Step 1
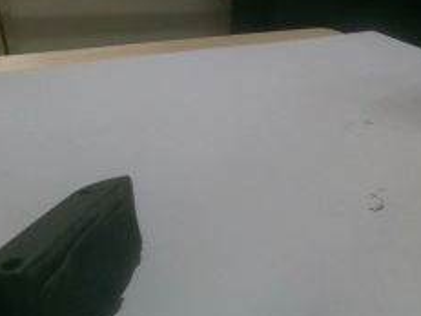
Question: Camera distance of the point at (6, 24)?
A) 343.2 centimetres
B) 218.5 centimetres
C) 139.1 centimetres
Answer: C) 139.1 centimetres

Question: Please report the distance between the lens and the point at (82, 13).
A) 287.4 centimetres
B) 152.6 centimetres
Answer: B) 152.6 centimetres

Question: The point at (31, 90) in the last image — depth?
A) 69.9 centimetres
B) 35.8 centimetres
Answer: B) 35.8 centimetres

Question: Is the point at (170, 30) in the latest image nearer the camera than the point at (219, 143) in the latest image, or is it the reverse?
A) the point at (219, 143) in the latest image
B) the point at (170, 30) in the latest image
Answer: A) the point at (219, 143) in the latest image

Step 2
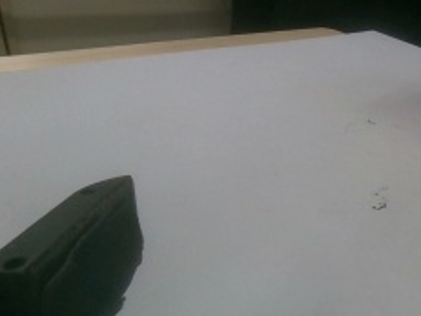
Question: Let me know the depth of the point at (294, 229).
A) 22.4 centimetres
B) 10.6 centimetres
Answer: A) 22.4 centimetres

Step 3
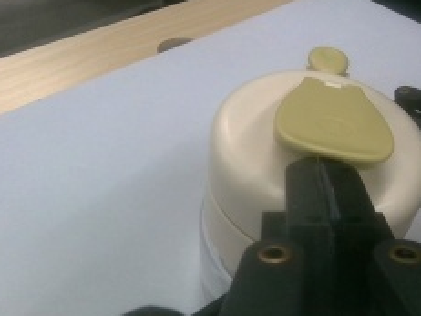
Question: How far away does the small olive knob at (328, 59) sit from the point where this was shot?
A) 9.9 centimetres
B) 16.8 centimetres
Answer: B) 16.8 centimetres

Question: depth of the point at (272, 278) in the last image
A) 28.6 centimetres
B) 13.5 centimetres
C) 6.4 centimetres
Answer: C) 6.4 centimetres

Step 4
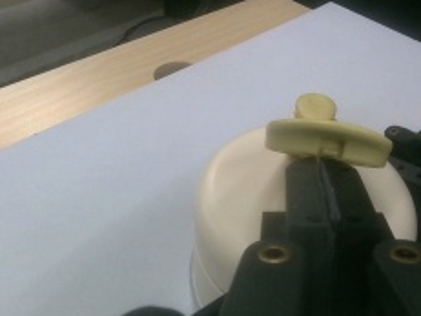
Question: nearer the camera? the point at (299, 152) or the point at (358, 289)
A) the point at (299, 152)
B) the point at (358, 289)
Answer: B) the point at (358, 289)

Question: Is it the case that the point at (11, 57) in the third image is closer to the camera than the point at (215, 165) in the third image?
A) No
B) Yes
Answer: A) No

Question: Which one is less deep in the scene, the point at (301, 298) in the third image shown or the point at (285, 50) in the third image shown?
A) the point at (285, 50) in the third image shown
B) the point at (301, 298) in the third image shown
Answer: B) the point at (301, 298) in the third image shown

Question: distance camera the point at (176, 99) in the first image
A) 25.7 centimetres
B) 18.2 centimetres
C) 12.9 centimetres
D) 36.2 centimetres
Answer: D) 36.2 centimetres

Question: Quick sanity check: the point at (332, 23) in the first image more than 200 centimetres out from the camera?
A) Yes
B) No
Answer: B) No

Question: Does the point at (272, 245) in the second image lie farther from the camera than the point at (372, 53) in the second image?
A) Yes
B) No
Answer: B) No

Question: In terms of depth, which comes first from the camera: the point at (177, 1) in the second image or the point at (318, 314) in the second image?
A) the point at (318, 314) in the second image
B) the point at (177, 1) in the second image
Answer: A) the point at (318, 314) in the second image

